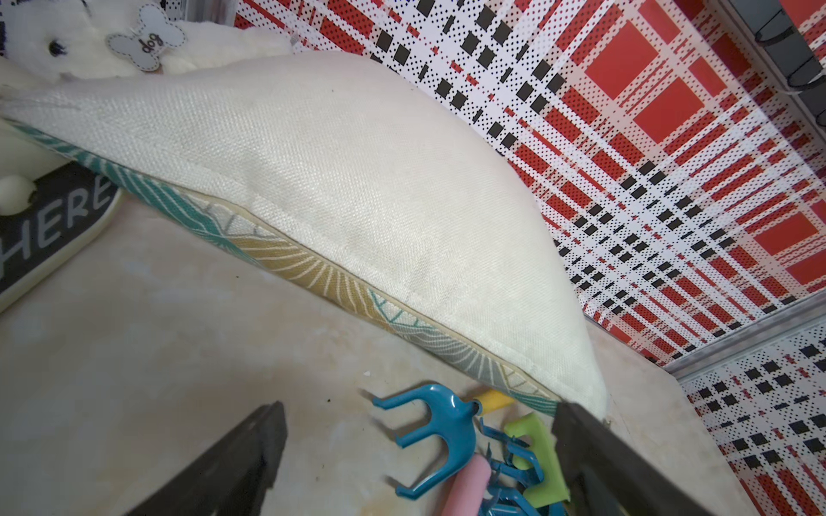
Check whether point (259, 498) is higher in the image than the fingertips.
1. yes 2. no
2. no
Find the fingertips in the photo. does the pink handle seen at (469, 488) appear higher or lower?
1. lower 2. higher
1. lower
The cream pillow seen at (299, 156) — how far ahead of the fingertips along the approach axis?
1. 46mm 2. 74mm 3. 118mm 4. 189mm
3. 118mm
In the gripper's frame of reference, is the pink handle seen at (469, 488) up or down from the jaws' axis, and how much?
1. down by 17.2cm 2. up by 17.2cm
1. down by 17.2cm
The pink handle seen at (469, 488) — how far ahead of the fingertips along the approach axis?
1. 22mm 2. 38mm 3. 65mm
3. 65mm
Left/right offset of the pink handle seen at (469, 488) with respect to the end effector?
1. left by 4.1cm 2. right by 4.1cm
2. right by 4.1cm
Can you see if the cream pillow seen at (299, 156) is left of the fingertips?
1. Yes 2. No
1. Yes
